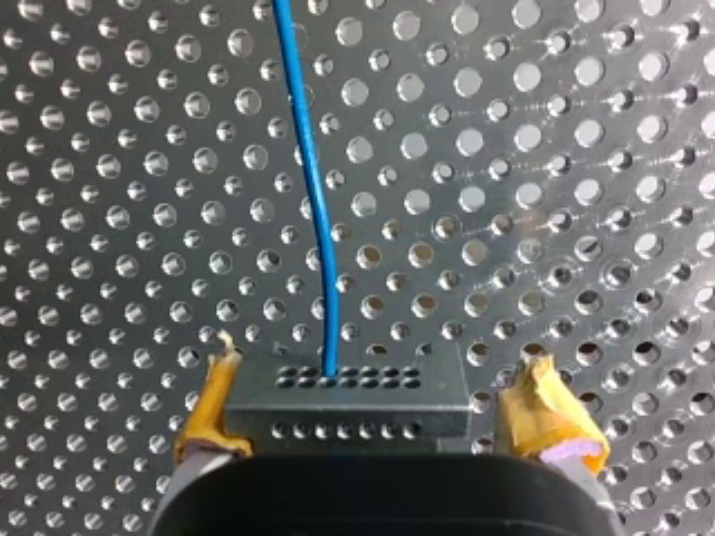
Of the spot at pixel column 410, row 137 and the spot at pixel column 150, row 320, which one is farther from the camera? spot at pixel column 150, row 320
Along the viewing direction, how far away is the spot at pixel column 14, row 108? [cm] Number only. 26.9
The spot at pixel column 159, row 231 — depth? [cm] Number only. 27.1
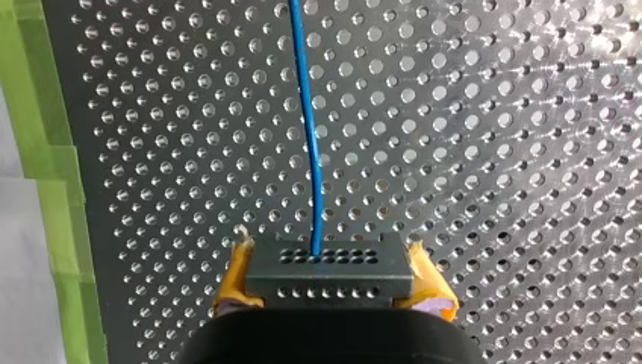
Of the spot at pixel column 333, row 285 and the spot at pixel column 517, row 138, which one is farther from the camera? spot at pixel column 517, row 138
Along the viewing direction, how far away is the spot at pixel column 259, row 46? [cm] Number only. 30.9
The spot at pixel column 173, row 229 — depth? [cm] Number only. 35.6
